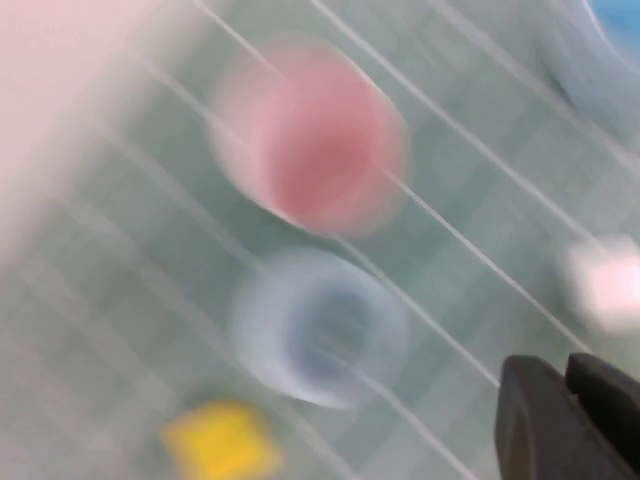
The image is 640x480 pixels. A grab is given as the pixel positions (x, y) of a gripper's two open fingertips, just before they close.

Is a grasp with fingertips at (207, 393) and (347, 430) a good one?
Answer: No

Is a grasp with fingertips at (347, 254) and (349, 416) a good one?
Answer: Yes

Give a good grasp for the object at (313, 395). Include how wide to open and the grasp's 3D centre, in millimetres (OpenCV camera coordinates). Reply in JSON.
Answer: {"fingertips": [[307, 419], [356, 253]], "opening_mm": 80, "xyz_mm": [5, 41, 282]}

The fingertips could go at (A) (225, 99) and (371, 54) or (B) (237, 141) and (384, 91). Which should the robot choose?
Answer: B

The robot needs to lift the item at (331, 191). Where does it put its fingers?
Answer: [[246, 185], [393, 127]]

